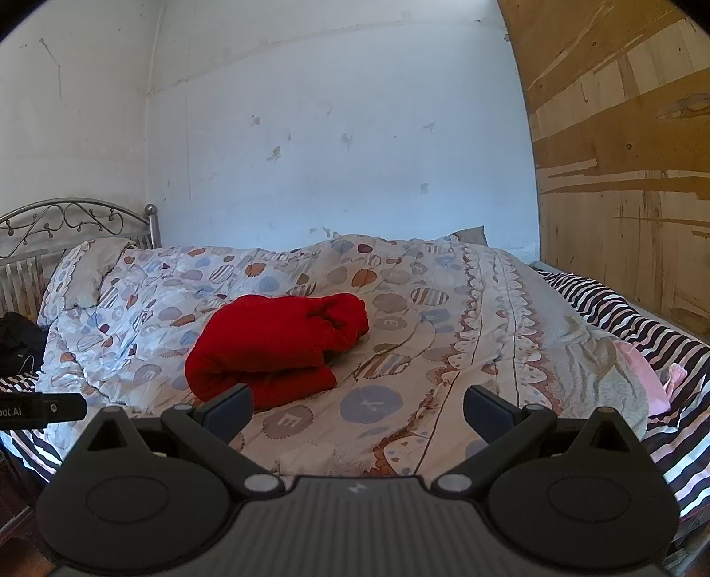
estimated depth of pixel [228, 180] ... 1.71 metres
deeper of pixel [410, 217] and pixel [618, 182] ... Pixel [410, 217]
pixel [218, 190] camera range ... 1.73 metres
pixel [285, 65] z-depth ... 1.47 metres
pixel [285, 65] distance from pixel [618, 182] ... 1.74 metres
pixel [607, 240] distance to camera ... 0.88 metres
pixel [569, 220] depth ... 1.16 metres
